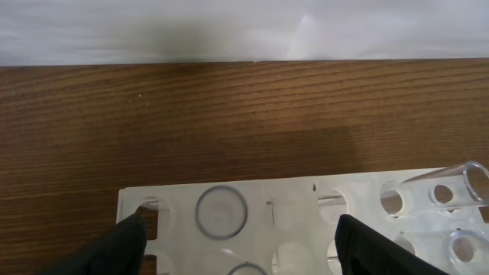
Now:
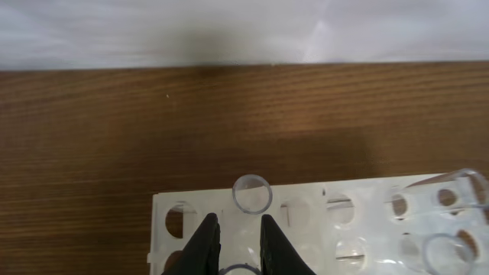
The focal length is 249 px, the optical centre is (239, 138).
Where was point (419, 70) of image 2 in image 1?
[403, 68]
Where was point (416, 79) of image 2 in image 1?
[401, 77]
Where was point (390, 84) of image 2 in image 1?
[376, 82]
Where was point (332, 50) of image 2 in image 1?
[317, 46]
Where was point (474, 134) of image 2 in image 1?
[457, 132]
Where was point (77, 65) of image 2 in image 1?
[33, 61]
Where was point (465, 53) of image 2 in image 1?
[447, 51]
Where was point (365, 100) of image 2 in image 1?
[351, 99]
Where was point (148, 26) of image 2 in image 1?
[115, 16]
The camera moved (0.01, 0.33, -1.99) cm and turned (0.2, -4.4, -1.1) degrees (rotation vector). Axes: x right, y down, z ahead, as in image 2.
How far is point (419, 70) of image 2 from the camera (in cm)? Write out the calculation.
Match in image 1: (403, 68)
Lens distortion: small
Corrected for the turn = (403, 68) rotated by (-0.2, 4.4, 1.1) degrees = (433, 69)
Shift in x = 433 − 419 = 14 px
Pixels from centre = 433 − 239 = 194 px
Depth = (focal length × move right − pixels from centre × move ahead) / shift = (249 × 0.01 − 194 × (-1.99)) / 14 = (2.49 − (-386.06)) / 14 = 388.55 / 14 = 27.8 cm
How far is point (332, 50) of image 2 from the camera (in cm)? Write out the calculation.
Match in image 1: (317, 46)
Lens distortion: small
Corrected for the turn = (317, 46) rotated by (-0.2, 4.4, 1.1) degrees = (340, 46)
Shift in x = 340 − 332 = 8 px, too small to triangulate
Depth ≈ 26.6 cm
